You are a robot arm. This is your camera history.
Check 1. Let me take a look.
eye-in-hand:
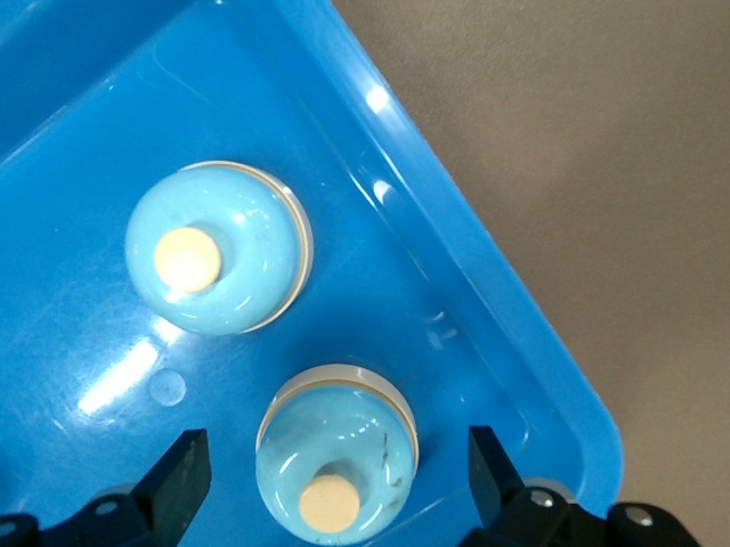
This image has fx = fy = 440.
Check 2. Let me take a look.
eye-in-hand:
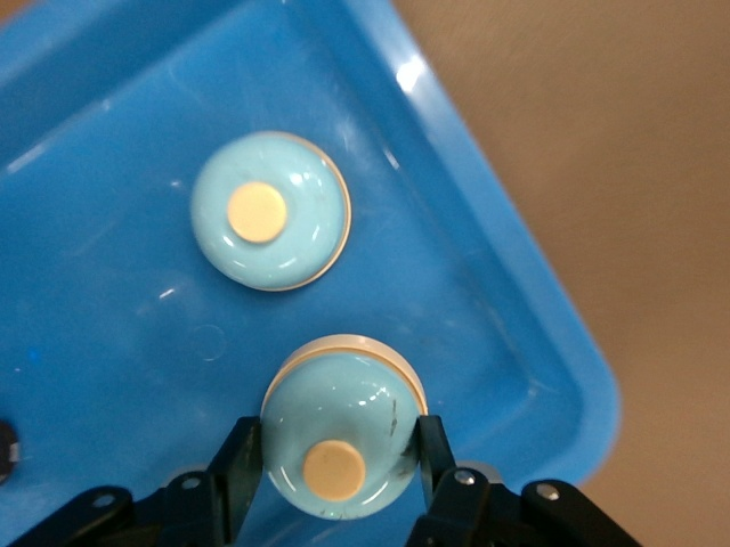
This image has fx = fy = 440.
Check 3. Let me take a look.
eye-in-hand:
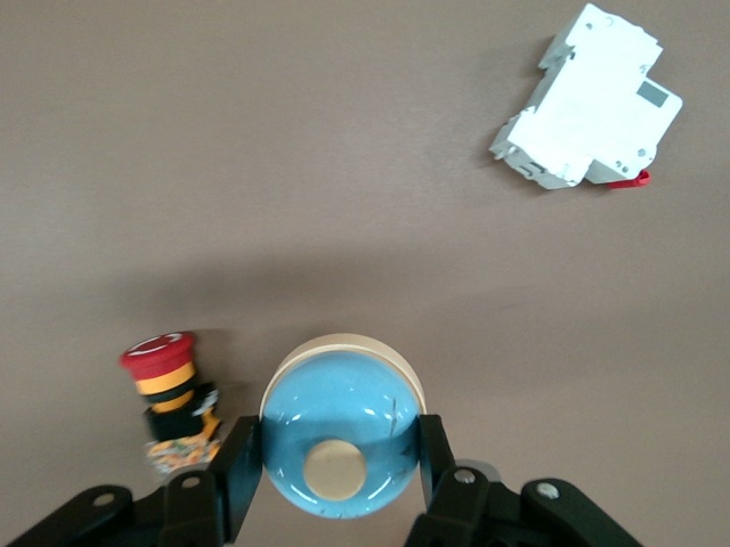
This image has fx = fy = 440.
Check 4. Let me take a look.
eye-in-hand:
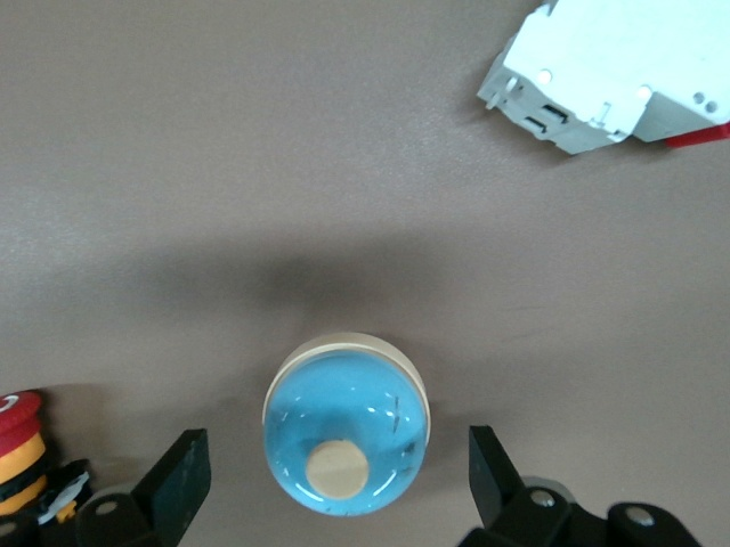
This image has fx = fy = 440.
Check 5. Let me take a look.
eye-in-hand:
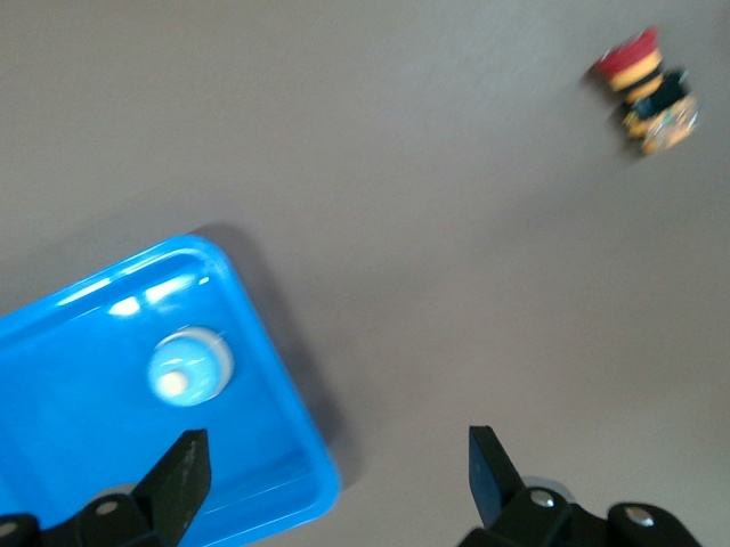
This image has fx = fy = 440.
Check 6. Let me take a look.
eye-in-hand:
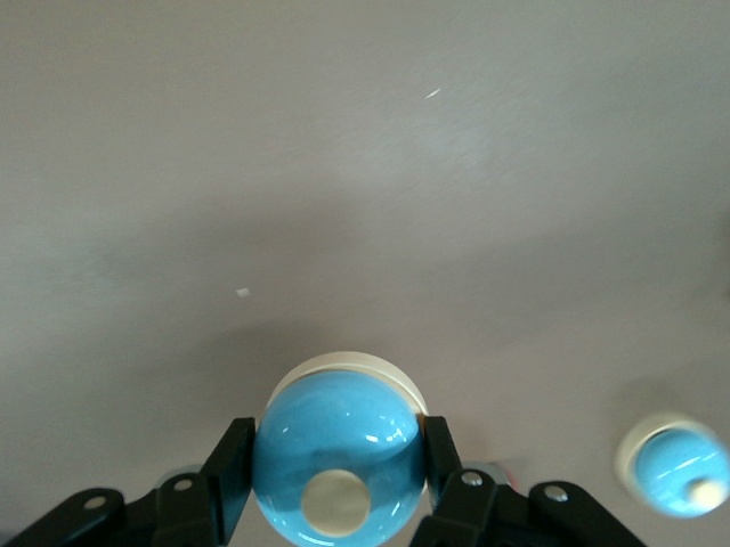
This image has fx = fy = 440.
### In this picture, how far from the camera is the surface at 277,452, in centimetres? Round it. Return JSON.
{"estimate_cm": 13}

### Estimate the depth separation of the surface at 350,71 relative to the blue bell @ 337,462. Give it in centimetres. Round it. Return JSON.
{"estimate_cm": 13}

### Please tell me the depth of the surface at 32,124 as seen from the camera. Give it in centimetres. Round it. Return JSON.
{"estimate_cm": 25}

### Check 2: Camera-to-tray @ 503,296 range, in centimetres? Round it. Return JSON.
{"estimate_cm": 19}

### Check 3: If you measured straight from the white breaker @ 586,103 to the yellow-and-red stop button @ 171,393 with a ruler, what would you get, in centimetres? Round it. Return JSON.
{"estimate_cm": 26}

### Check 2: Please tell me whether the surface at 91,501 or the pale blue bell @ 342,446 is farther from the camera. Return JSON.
{"estimate": "pale blue bell @ 342,446"}

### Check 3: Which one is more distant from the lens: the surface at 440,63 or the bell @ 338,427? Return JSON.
{"estimate": "surface at 440,63"}

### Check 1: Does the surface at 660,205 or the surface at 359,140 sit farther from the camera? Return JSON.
{"estimate": "surface at 660,205"}

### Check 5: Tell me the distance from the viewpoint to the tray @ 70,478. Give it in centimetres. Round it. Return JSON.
{"estimate_cm": 40}

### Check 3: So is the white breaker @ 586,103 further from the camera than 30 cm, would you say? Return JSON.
{"estimate": false}

